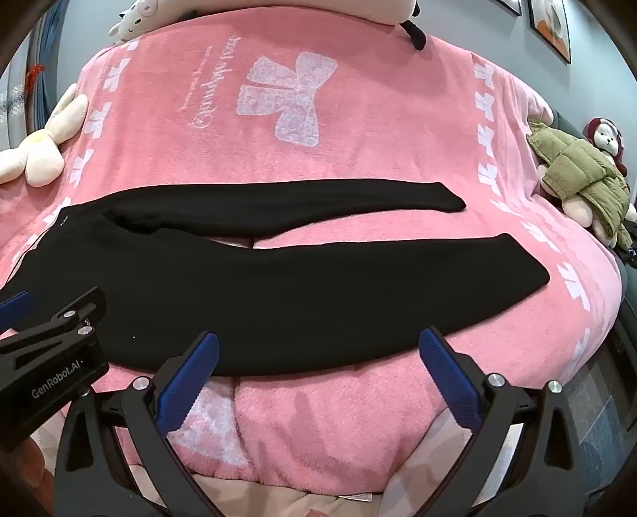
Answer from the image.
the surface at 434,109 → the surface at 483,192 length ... 0.265 m
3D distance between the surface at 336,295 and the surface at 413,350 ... 0.088 m
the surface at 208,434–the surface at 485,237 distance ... 0.418 m
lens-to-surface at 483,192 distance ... 0.530 m
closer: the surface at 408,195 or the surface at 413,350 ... the surface at 413,350
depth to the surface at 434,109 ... 0.528 m
